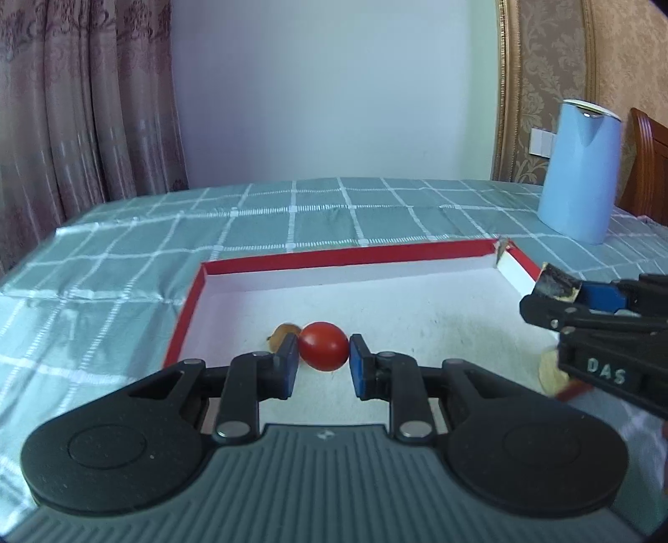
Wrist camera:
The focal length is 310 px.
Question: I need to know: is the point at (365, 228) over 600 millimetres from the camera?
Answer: no

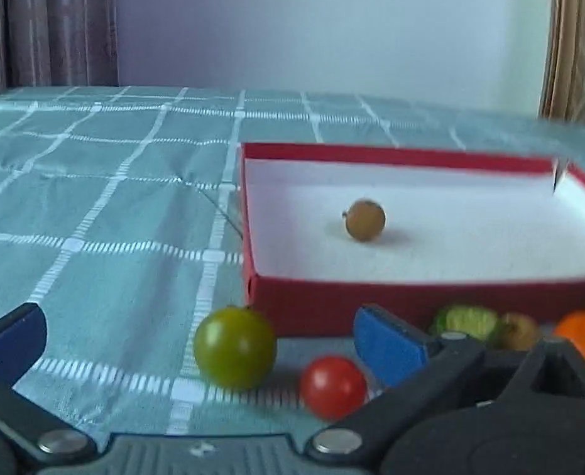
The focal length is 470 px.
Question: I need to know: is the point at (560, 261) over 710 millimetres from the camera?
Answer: no

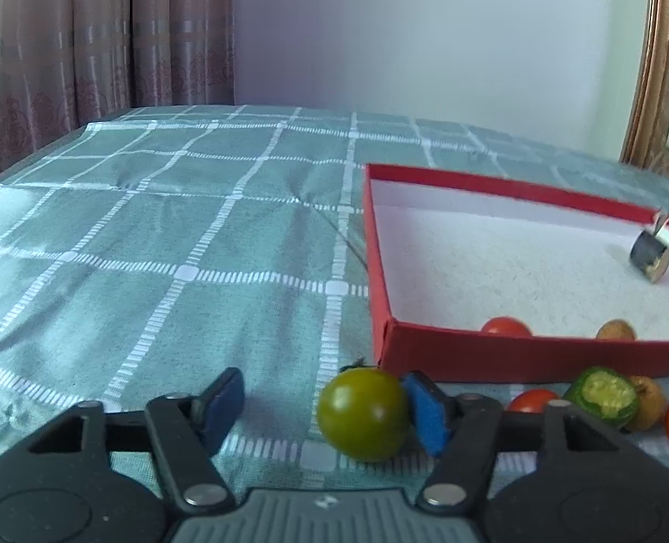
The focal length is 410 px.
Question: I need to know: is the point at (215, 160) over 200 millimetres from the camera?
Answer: yes

